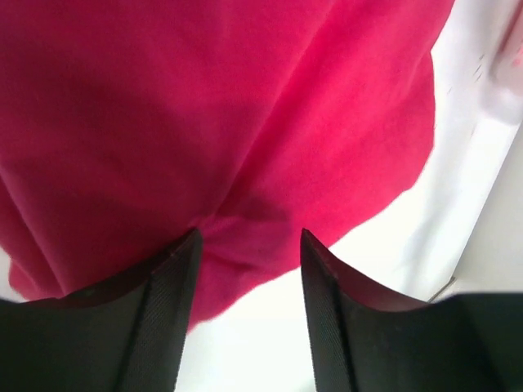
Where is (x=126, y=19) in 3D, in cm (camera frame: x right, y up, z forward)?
(-3.7, 4.9, 8.7)

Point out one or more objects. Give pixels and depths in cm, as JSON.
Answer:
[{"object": "crimson t-shirt", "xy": [212, 114], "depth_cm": 11.9}]

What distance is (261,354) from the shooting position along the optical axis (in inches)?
10.25

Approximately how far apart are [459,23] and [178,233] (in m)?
0.280

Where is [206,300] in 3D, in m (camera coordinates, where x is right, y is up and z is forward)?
(-0.028, -0.052, 0.165)

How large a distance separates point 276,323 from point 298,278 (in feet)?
0.137

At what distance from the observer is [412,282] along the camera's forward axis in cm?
47.3

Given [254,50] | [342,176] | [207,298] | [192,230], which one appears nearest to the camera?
[254,50]

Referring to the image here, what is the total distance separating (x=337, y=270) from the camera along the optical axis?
0.318ft

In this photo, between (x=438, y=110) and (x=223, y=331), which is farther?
(x=438, y=110)

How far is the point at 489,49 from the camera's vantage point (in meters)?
0.317

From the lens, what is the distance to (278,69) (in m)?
0.128

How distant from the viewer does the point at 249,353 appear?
0.247m

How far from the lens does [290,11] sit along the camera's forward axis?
120 millimetres

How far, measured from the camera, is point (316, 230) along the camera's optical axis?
201 millimetres

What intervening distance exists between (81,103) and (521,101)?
0.595 meters

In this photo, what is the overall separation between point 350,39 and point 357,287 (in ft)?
0.405

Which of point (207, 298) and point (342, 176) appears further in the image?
point (342, 176)
